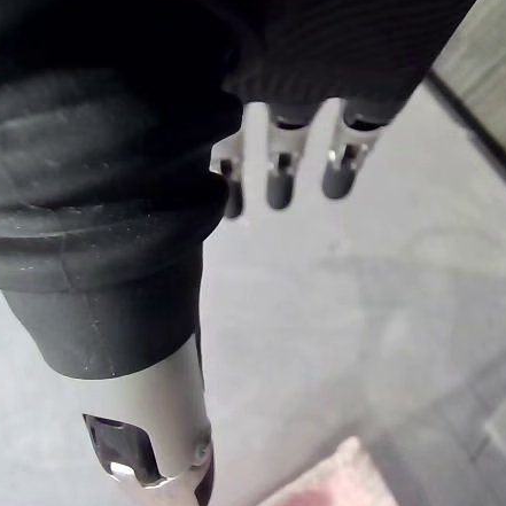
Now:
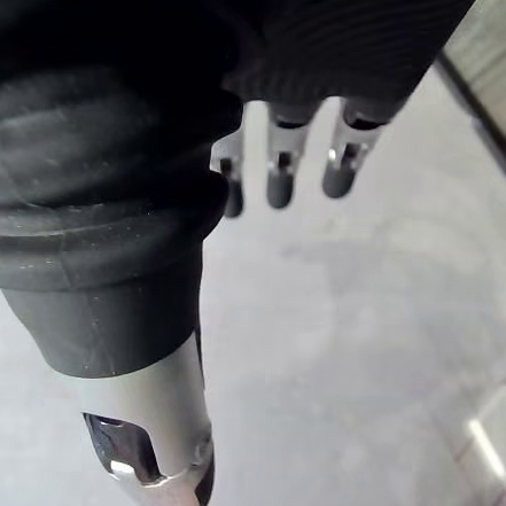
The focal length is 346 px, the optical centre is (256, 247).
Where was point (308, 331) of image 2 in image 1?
[320, 342]
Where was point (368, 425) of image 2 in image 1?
[383, 428]
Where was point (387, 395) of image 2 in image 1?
[399, 399]
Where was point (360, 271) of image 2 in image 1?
[367, 284]
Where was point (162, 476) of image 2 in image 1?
on the gripper
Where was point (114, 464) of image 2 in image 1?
on the gripper
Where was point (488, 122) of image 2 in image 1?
[483, 133]
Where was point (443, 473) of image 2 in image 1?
[459, 472]
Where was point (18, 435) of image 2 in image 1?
[73, 444]
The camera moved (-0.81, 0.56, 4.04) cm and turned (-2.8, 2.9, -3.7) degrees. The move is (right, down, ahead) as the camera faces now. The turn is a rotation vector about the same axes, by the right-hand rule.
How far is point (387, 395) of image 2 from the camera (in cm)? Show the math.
Match in image 1: (399, 399)
Lens distortion: small
Without the rotation = (399, 399) rotated by (2.8, -2.9, 3.7) degrees = (367, 385)
Shift in x = 367 - 387 = -20 px
Pixels from centre = 367 - 256 = 111 px
Depth = (focal length × move right - pixels from centre × move ahead) / shift = (346 × (-0.81) - 111 × 4.04) / (-20) = (-280.26 - 448.44) / (-20) = -728.7 / (-20) = 36.4 cm
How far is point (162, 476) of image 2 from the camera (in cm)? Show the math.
Match in image 1: it moves with the camera, so can't triangulate
Depth by eye ≈ 9.3 cm
